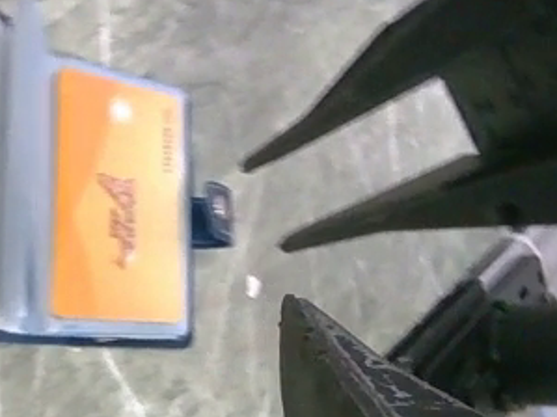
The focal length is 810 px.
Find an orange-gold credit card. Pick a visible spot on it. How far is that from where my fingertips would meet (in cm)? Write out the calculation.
Where the fingertips would meet: pixel (127, 310), depth ≈ 14.9 cm
Orange-gold credit card: pixel (120, 239), depth ≈ 28.1 cm
Ahead = object depth − fingertip depth = 28.1 − 14.9 = 13.2 cm
Right of the fingertips ≈ -0.8 cm
Down from the fingertips ≈ -0.9 cm
Straight-line distance = √(ahead² + right² + down²) = √(13.2² + (-0.8)² + (-0.9)²) = 13.3 cm
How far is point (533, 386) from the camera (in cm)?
46.7
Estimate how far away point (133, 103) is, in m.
0.294
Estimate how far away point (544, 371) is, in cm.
45.9
